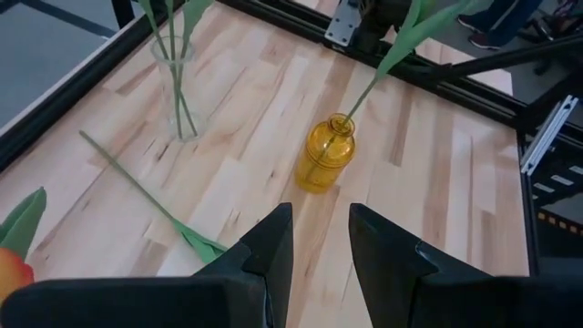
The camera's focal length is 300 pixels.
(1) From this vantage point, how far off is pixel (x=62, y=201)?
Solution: 35.6 centimetres
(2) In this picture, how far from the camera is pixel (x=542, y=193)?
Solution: 69.9 centimetres
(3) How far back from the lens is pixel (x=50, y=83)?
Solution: 136.6 centimetres
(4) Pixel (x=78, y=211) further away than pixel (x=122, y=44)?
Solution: no
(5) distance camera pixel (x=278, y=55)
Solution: 56.4 centimetres
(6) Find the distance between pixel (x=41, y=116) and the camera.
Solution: 38.5 centimetres
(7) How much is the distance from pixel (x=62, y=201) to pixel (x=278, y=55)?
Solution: 41.6 centimetres
